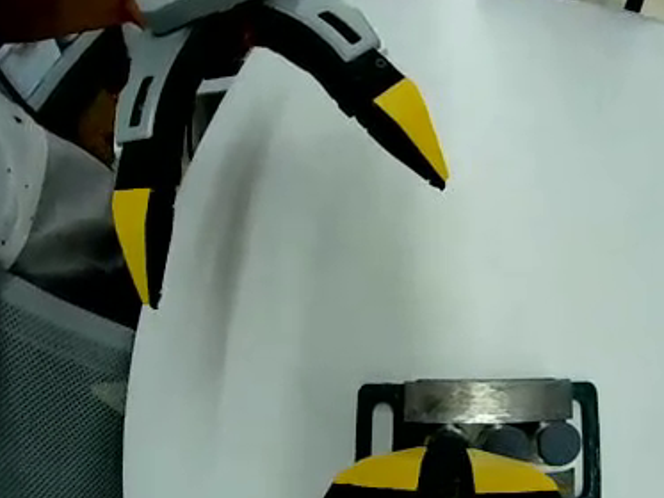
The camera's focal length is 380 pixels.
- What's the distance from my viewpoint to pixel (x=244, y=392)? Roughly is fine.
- Around 22cm.
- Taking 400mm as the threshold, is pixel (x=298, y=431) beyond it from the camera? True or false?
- False.
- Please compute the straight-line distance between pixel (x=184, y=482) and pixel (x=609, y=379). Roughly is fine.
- Around 28cm.
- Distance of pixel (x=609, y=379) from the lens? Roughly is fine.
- Around 17cm.
